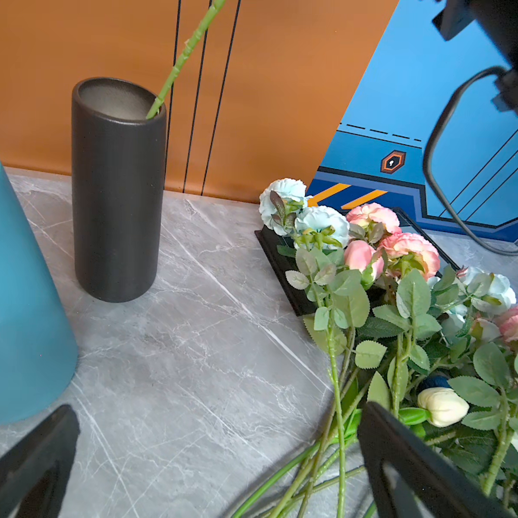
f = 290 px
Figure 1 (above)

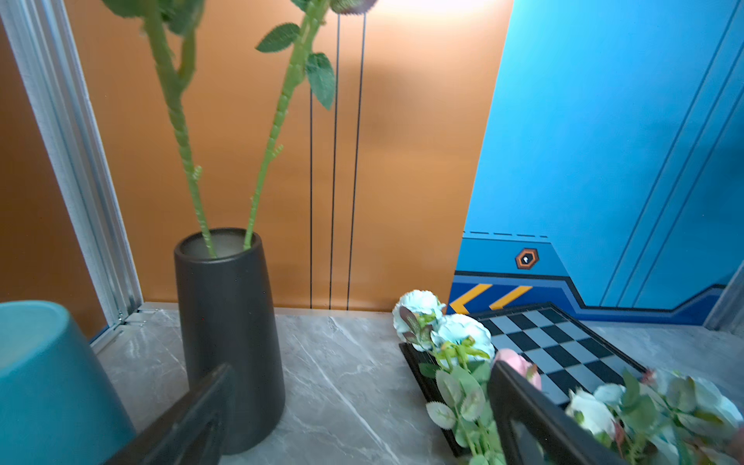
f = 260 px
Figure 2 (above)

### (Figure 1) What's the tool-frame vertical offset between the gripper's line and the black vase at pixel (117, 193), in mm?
Up: 18mm

